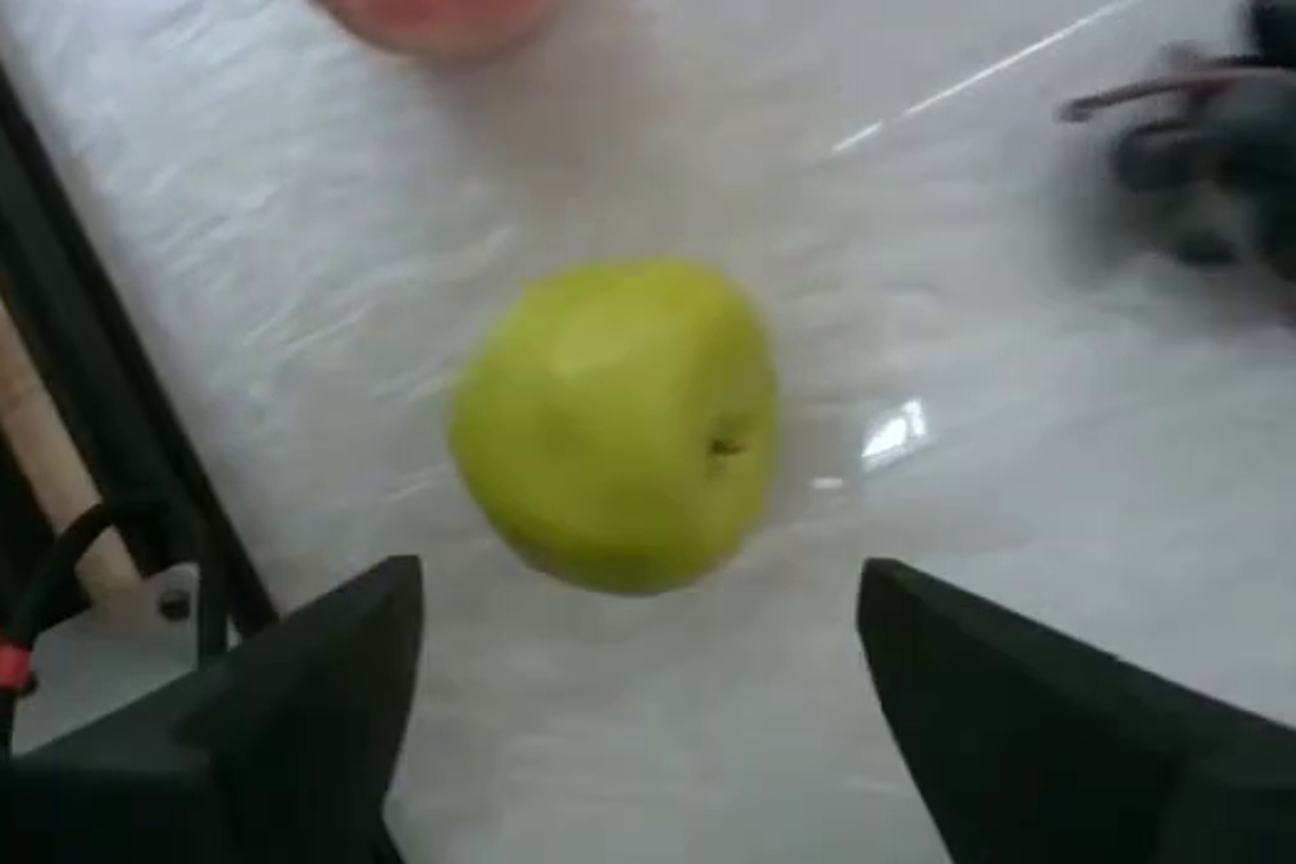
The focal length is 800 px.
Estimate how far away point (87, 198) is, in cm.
23.3
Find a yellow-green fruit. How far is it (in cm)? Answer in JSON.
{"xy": [618, 393], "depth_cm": 15.5}
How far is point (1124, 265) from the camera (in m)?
0.198
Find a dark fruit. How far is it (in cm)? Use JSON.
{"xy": [1161, 149], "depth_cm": 18.1}
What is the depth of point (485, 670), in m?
0.235
